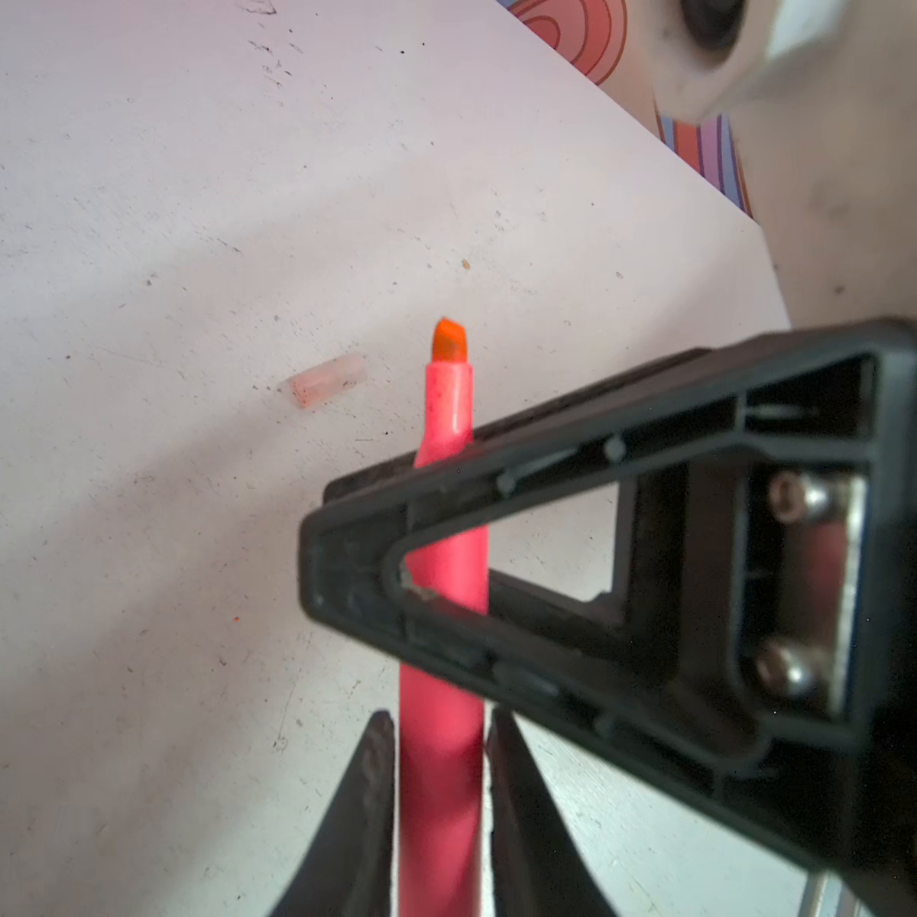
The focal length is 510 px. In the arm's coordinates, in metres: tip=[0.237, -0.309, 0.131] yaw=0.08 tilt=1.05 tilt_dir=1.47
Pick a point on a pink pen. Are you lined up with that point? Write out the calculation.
Pink pen: pixel (443, 714)
Going straight down, the gripper lands at: (437, 746)
Offset right in the picture ≈ -0.003 m
Offset up in the picture ≈ 0.003 m
Picture right, in the arm's axes = (cos(yaw), sin(yaw)) = (cos(0.08), sin(0.08)) = (0.997, 0.080)
Picture up, in the arm's axes = (-sin(yaw), cos(yaw)) = (-0.080, 0.997)
Move = offset right * picture right + offset up * picture up = -0.003 * (0.997, 0.080) + 0.003 * (-0.080, 0.997) = (-0.003, 0.003) m
New position = tip + move = (0.237, -0.309) + (-0.003, 0.003) = (0.234, -0.306) m
Distance to move = sqrt((-0.003)^2 + 0.003^2) = 0.004 m
Lined up (within 0.02 m)? 0.004 < 0.02, so yes
